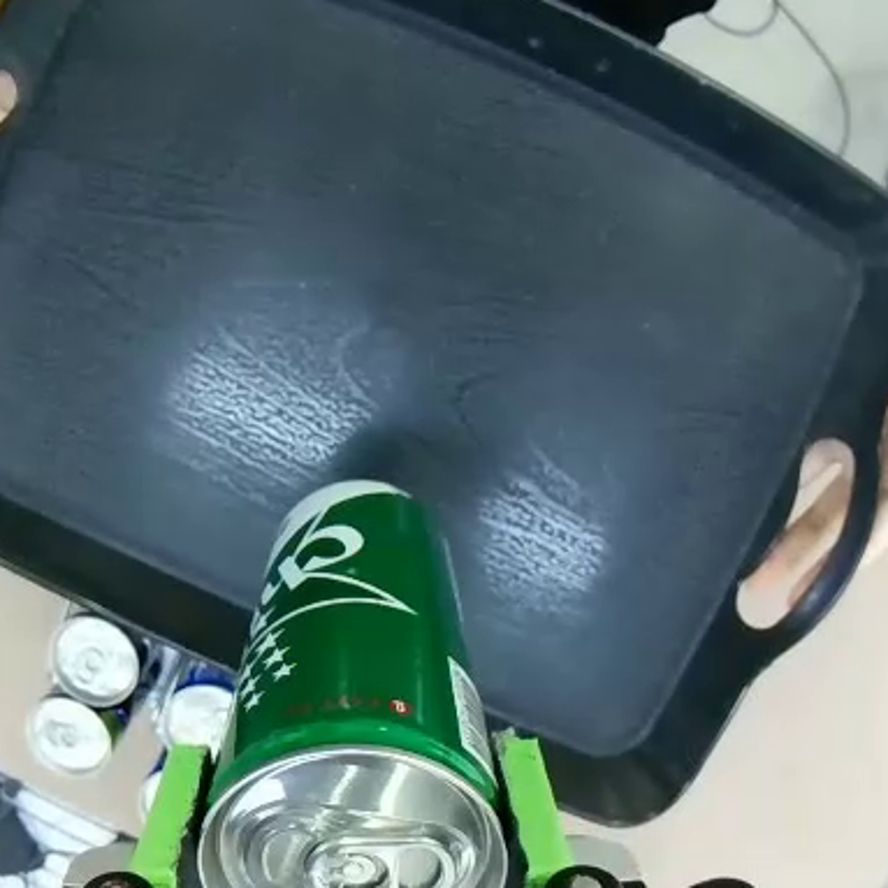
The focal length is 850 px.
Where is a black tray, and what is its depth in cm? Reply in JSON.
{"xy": [328, 212], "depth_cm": 31.4}
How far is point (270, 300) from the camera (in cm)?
32.3
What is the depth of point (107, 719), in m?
0.448
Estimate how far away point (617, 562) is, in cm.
33.9
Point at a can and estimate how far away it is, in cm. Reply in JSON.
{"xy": [353, 847], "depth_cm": 11.6}
